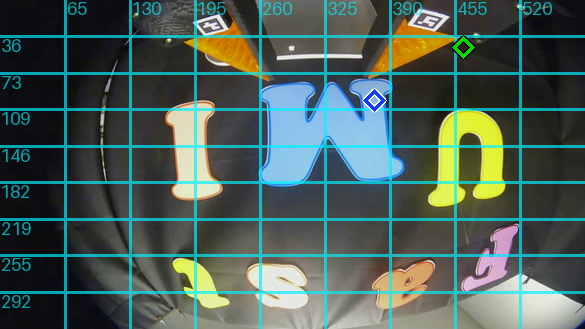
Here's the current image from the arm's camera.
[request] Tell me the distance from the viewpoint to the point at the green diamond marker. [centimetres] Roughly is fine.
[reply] 37
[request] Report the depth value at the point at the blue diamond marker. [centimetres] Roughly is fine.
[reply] 45
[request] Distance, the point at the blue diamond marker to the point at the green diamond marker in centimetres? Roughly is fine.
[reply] 41
